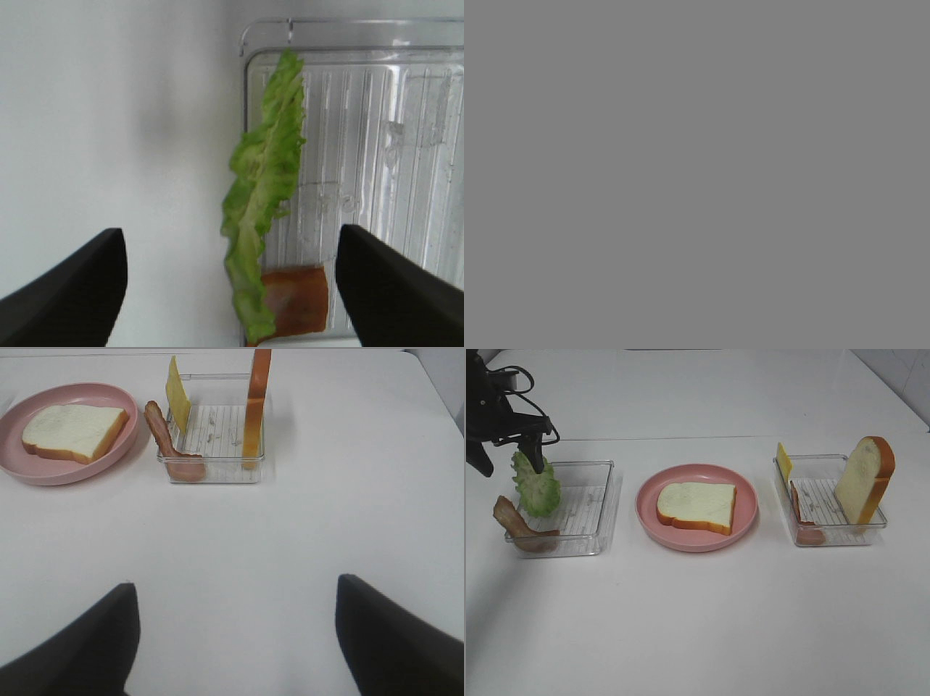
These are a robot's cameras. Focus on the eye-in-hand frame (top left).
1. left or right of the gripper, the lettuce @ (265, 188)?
Right
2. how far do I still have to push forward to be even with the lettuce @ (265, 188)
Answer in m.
0.072 m
